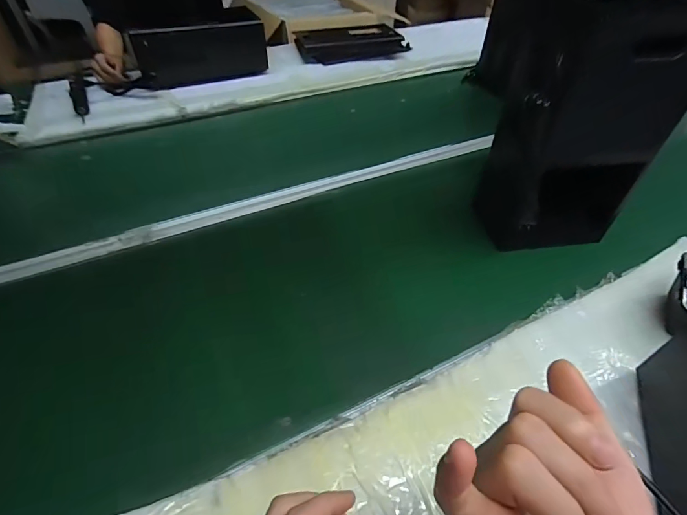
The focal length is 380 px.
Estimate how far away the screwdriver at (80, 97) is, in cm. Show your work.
Opposite edges: (77, 73), (84, 122)
Actual span across the line of sight ≈ 12.6 cm
Span in the image = sqrt((84 - 77)^2 + (122 - 73)^2) = 49 px
Depth = focal length * actual span / span in the image = 380 * 12.6 / 49 = 97.7 cm
